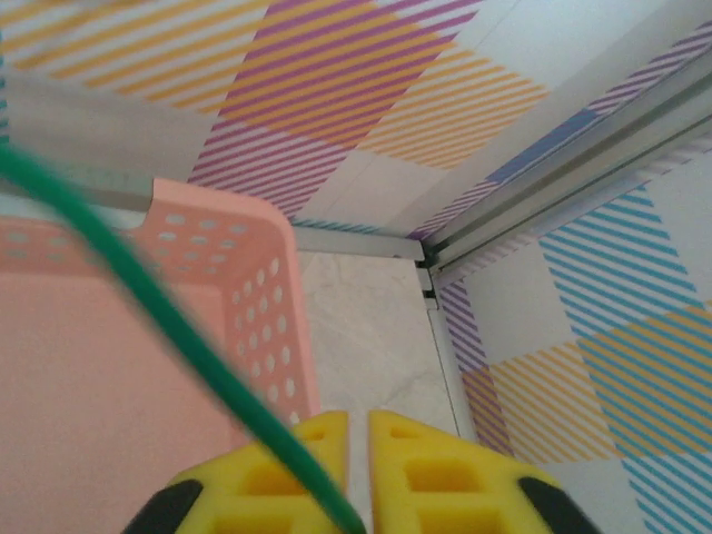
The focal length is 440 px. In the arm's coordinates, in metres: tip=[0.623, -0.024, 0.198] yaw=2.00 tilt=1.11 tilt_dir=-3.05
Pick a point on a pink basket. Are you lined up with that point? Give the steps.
Pink basket: pixel (258, 300)
Going straight down, the gripper lands at: (168, 489)
Offset right in the picture: about 0.014 m
Offset up in the picture: about 0.084 m
Picture right, in the arm's axes = (cos(yaw), sin(yaw)) = (cos(2.00), sin(2.00)) = (-0.416, 0.909)
Picture up, in the arm's axes = (-sin(yaw), cos(yaw)) = (-0.909, -0.416)
Move = offset right * picture right + offset up * picture up = 0.014 * (-0.416, 0.909) + 0.084 * (-0.909, -0.416) = (-0.082, -0.022) m
Goal = tip + move = (0.623, -0.024) + (-0.082, -0.022) = (0.541, -0.046) m
Length of the move = sqrt((-0.082)^2 + (-0.022)^2) = 0.085 m
Lined up (within 0.02 m)? 0.085 >= 0.02, so no
